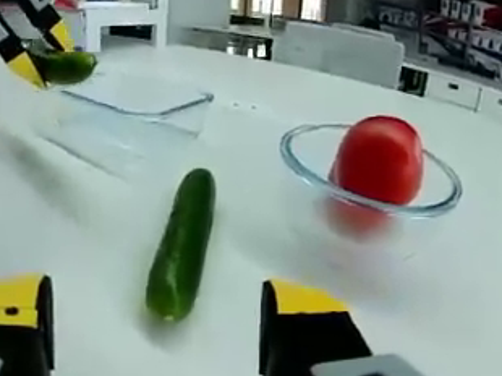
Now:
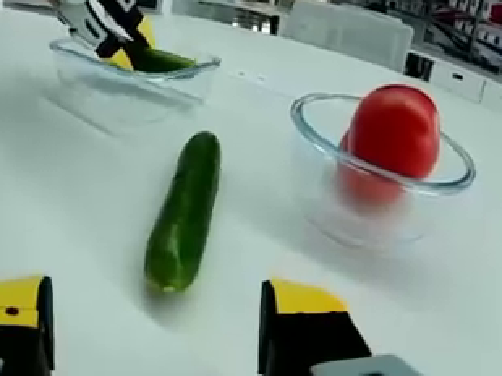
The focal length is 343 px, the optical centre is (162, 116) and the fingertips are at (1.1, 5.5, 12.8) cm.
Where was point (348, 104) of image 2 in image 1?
[336, 133]
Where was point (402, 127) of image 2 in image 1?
[384, 157]
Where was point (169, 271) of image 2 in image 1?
[168, 301]
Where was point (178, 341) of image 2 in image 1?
[178, 365]
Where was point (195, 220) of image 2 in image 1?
[192, 253]
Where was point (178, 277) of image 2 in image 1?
[177, 307]
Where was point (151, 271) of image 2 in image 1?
[152, 301]
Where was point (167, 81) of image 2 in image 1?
[162, 119]
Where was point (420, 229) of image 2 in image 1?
[412, 247]
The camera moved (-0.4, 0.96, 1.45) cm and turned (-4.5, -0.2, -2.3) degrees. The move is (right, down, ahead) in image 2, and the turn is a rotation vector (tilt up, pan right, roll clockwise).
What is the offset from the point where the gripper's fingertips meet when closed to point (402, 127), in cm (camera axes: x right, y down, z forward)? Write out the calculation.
Match in image 1: (384, 157)
Lens distortion: too large to triangulate
Depth by eye ~ 17.0 cm
Right of the camera ~ 14.5 cm
Down from the camera ~ 0.6 cm
Offset = (right, down, depth) - fingertips = (14.5, 0.6, 17.0) - (1.1, 5.5, 12.8) = (13.4, -4.9, 4.2) cm
Between the fingers? no
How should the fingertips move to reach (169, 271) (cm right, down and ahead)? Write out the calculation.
Match in image 1: (168, 301)
Lens distortion: too large to triangulate
Depth by eye ~ 15.2 cm
Right of the camera ~ 0.3 cm
Down from the camera ~ 7.4 cm
Offset = (right, down, depth) - fingertips = (0.3, 7.4, 15.2) - (1.1, 5.5, 12.8) = (-0.8, 1.9, 2.4) cm
Between the fingers? no
